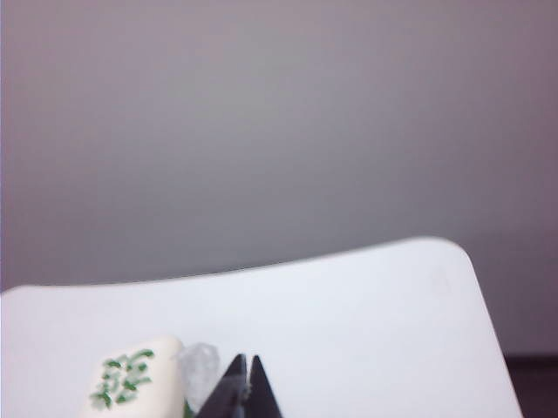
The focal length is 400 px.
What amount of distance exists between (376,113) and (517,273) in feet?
1.52

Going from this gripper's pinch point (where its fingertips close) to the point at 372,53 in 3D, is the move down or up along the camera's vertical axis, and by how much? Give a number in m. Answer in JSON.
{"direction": "up", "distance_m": 0.278}

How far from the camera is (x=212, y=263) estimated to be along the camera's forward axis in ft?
3.19

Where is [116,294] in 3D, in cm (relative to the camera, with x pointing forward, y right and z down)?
(57.3, -24.1, 12.5)

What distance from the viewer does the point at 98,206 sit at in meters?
0.93

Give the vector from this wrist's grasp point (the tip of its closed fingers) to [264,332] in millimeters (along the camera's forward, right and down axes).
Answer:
(332, -12, 97)

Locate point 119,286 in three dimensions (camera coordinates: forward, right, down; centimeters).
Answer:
(58.6, -24.2, 11.7)

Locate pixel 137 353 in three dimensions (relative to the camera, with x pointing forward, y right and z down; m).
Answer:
(0.363, -0.133, 0.132)

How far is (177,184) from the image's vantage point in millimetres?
843

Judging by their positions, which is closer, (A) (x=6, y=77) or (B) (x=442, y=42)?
(B) (x=442, y=42)

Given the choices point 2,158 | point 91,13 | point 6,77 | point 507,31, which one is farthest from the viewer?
point 2,158

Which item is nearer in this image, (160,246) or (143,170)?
(143,170)

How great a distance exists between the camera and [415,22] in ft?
1.91

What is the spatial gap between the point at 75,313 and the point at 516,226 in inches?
29.96

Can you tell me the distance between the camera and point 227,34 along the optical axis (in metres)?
0.65

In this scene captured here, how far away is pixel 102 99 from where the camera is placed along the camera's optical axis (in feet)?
2.48

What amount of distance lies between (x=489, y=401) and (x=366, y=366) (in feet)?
0.33

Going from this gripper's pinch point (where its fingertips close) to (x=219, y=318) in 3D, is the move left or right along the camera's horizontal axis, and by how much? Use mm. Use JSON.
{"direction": "left", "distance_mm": 67}

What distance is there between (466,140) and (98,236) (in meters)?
0.85

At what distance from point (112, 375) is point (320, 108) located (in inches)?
20.25

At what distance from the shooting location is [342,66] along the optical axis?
0.64 meters

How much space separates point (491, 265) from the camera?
0.82m

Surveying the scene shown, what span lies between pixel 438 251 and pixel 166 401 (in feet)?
1.08

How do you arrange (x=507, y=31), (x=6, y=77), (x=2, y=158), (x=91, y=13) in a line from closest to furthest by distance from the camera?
1. (x=507, y=31)
2. (x=91, y=13)
3. (x=6, y=77)
4. (x=2, y=158)

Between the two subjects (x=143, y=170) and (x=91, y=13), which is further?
(x=143, y=170)

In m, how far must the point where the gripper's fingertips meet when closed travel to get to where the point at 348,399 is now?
0.28

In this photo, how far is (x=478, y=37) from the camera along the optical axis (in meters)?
0.57
